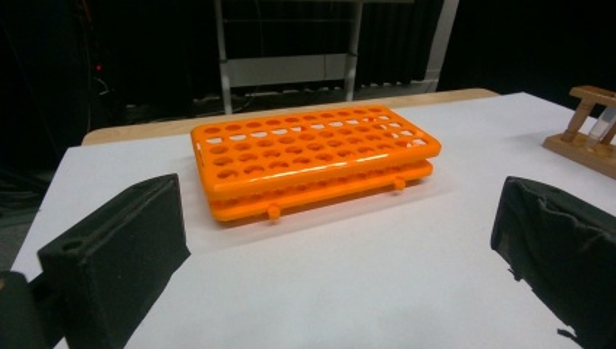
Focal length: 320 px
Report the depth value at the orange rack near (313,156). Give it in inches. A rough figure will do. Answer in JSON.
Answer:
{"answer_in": 12}
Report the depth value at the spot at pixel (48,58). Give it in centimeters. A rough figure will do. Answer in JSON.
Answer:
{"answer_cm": 110}
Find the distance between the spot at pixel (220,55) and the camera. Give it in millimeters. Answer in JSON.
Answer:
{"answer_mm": 1591}
